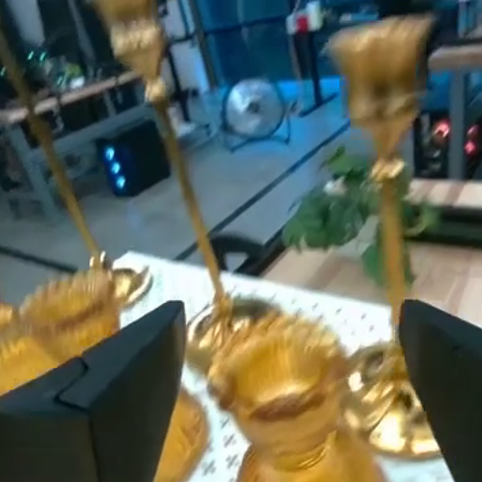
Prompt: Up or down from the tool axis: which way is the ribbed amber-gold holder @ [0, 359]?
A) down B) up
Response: A)

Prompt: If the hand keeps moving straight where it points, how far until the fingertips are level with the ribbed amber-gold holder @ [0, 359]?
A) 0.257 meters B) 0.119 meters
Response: B)

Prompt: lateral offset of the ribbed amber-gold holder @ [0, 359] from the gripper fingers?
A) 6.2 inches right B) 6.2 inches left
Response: B)

